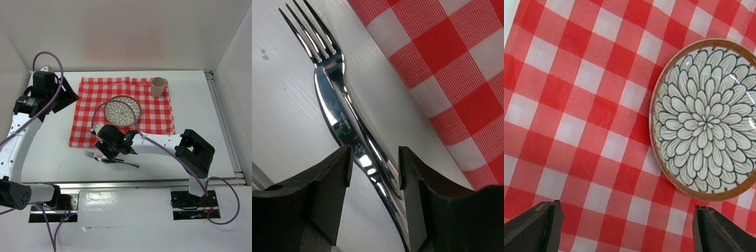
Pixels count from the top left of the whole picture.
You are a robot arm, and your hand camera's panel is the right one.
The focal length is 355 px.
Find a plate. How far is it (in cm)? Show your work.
Position in the image: (714, 120)
Edges: (714, 39), (714, 200)
Apparent size = 200 - 39 = 161 px
Physical size ~ 20.4 cm
Depth = focal length * physical size / apparent size = 355 * 20.4 / 161 = 45.0 cm
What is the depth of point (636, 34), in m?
0.422
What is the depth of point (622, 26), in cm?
41.3
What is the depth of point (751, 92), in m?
0.491
